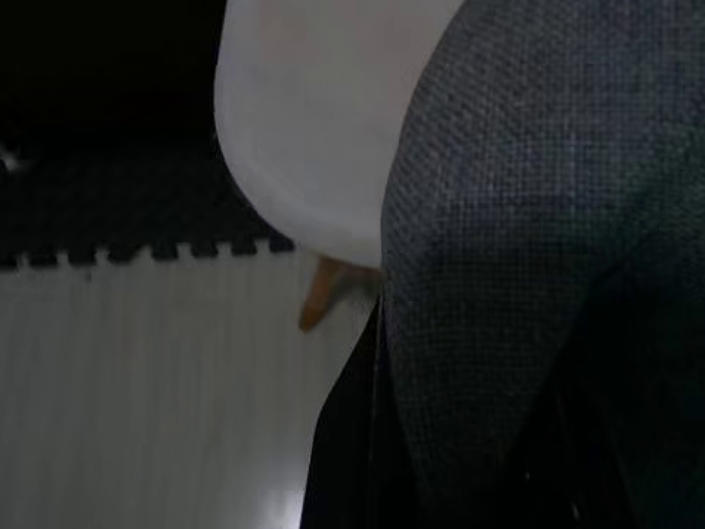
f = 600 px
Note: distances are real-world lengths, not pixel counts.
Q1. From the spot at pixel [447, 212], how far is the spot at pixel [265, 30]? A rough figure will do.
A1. It comes to 46 centimeters.

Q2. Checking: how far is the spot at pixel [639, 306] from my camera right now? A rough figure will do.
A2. About 8 centimeters.

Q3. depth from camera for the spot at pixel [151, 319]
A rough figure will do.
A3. Approximately 85 centimeters.

